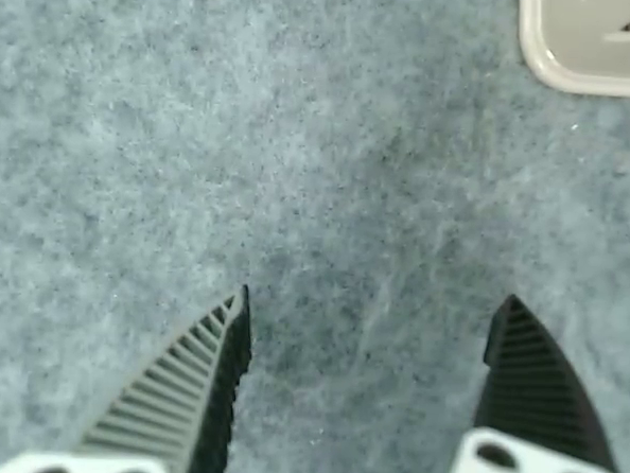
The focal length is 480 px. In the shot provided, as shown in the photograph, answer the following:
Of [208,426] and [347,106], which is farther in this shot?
[347,106]

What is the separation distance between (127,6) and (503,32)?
126mm

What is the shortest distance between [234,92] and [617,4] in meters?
0.125

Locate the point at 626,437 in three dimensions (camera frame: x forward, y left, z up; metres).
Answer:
(0.160, -0.104, -0.067)

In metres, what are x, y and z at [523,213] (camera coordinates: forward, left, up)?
(0.163, -0.070, 0.008)

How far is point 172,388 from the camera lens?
0.093 meters

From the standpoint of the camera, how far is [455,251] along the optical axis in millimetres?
161

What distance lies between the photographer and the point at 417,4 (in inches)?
6.51

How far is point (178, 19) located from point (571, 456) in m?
0.159

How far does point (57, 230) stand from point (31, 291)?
0.021 metres

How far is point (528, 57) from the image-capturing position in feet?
0.547

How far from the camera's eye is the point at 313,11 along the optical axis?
0.530 feet

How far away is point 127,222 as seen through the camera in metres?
0.153

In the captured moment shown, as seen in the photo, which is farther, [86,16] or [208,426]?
[86,16]

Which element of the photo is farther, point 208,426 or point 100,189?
point 100,189

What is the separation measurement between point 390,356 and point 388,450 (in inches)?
1.18

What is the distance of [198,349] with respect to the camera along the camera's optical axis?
0.105 metres

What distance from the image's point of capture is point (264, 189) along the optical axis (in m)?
0.157

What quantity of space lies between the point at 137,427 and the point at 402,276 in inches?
3.88

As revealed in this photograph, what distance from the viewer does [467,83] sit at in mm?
165

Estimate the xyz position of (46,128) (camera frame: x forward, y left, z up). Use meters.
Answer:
(0.153, 0.086, 0.035)
